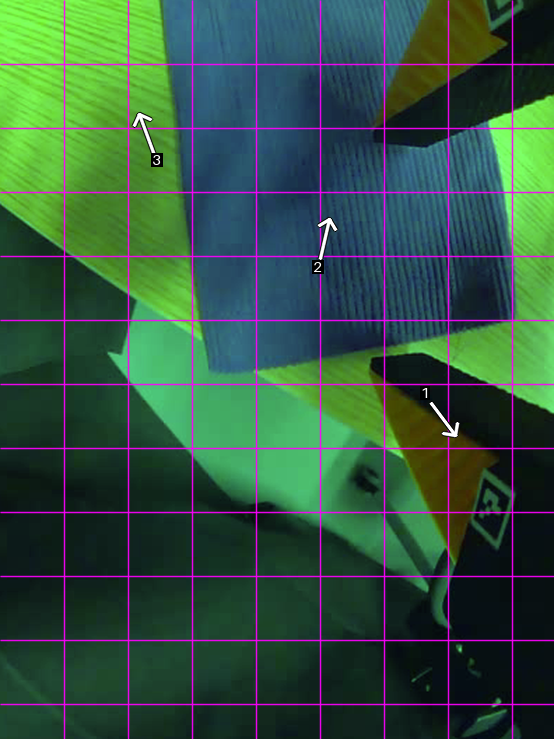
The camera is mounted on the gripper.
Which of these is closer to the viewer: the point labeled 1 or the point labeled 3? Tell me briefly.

I'd say the point labeled 1.

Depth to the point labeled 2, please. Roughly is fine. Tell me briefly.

Around 0.15 m.

